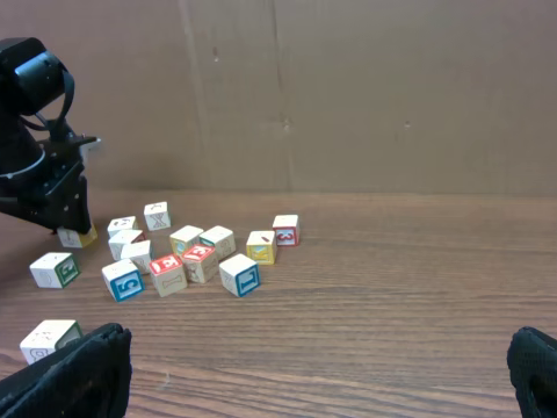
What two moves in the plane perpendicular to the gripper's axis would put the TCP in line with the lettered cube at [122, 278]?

0.224 meters to the left and 0.164 meters down

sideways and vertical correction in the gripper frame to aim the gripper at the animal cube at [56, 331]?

0.240 meters to the left and 0.162 meters down

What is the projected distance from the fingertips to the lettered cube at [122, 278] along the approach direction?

0.260 meters

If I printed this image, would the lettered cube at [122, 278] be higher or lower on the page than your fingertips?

higher

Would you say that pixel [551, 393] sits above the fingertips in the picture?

no

